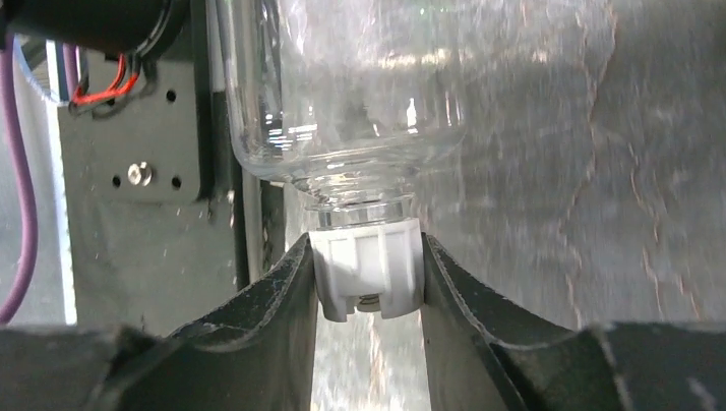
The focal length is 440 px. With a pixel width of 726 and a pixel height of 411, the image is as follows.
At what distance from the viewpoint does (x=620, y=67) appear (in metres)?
0.139

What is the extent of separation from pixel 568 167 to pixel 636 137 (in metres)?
0.022

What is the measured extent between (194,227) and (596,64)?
18.7 centimetres

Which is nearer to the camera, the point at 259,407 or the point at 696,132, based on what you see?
the point at 259,407

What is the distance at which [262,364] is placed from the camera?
6.7 centimetres

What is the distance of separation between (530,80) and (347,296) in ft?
0.322

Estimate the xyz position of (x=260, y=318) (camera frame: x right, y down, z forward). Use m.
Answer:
(-0.019, 0.021, 0.081)

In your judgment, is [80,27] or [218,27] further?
[218,27]

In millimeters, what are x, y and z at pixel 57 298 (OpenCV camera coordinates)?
(-183, 56, 267)

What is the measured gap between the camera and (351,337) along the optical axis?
19.4cm

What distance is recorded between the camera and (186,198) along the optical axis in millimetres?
209

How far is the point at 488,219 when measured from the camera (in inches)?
6.42

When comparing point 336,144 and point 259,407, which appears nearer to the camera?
point 259,407

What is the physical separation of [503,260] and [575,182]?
0.038 metres

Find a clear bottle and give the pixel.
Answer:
(344, 70)

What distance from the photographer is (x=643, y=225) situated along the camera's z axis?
14.3 centimetres

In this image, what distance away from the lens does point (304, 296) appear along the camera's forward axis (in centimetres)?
10.4

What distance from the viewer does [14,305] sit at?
273 millimetres
